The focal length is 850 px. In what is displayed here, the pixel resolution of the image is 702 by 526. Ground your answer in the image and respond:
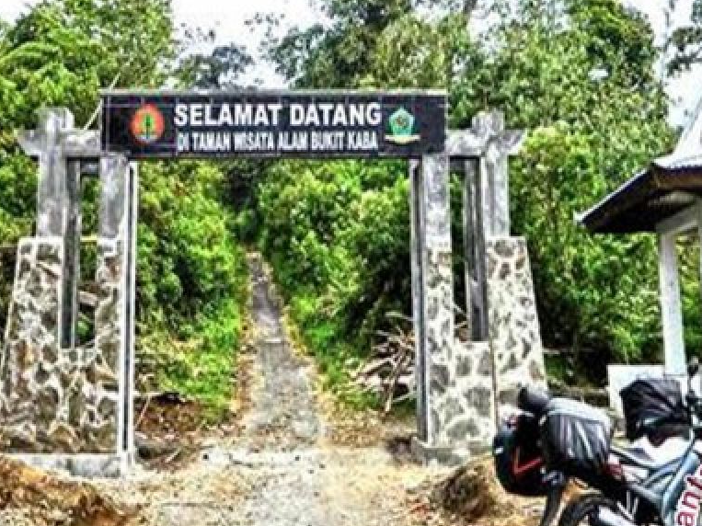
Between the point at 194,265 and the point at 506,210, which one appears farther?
the point at 194,265

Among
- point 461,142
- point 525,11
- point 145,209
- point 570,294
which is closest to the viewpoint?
point 461,142

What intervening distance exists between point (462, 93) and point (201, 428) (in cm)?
914

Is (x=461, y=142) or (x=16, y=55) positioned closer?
(x=461, y=142)

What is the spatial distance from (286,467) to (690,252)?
7.58 m

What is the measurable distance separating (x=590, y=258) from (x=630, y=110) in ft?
19.0

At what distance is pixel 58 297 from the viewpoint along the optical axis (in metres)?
8.14

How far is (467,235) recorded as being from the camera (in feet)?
29.2

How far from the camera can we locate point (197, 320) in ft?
50.7

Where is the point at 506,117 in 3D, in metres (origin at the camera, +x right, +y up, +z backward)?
(2.91, 2.73, -16.05)

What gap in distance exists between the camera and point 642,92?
19747mm

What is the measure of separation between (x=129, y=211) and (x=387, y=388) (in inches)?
194

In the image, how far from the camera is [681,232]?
327 inches

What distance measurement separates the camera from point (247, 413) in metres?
12.1

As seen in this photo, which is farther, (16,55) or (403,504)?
(16,55)

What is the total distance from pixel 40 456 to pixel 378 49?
1481 centimetres

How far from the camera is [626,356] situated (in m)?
11.4

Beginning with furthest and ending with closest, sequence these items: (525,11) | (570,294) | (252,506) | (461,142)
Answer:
(525,11) > (570,294) > (461,142) > (252,506)

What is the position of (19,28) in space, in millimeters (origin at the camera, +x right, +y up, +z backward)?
(-6087, 4318, -15570)

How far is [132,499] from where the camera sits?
7067 mm

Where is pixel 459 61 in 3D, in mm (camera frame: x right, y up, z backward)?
(2249, 4190, -17769)

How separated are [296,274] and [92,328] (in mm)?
9894

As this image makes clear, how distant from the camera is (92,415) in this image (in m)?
7.93
